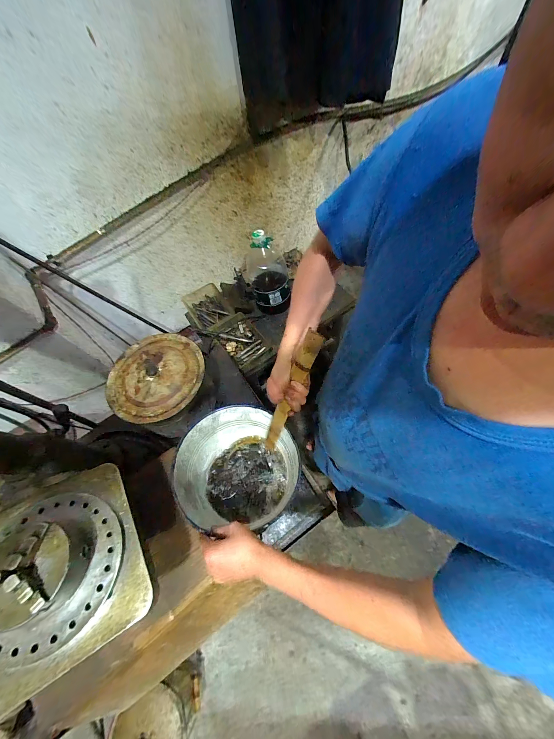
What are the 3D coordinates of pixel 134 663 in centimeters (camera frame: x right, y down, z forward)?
(-29.4, 60.7, 53.3)

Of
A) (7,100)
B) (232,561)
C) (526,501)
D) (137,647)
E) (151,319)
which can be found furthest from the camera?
(151,319)

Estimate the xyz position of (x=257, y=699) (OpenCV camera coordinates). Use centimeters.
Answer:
(-7.7, 128.4, 100.5)

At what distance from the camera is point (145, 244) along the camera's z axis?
1.079 meters

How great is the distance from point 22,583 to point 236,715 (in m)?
1.238

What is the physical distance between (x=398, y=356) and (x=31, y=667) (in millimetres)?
633

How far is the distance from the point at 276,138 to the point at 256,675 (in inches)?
86.40

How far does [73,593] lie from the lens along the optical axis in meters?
0.394

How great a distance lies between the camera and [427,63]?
4.257 ft

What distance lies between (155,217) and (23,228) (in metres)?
0.416

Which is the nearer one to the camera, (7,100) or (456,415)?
(456,415)

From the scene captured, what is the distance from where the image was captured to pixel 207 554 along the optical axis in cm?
37.0

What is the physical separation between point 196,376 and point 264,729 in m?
1.378

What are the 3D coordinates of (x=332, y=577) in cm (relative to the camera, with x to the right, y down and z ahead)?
(7.0, 26.3, 32.5)

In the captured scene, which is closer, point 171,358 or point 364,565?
point 171,358

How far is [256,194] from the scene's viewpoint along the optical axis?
1244mm

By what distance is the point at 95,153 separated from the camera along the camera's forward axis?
796 mm

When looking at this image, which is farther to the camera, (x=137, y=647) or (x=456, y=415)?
(x=137, y=647)

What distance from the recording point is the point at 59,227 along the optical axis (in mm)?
867

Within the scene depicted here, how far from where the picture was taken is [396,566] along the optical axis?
44.00 inches

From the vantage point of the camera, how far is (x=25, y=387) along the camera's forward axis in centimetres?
95.8

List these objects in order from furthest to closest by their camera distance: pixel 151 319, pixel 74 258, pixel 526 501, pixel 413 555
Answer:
1. pixel 151 319
2. pixel 413 555
3. pixel 74 258
4. pixel 526 501

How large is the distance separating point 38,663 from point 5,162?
110.0 centimetres
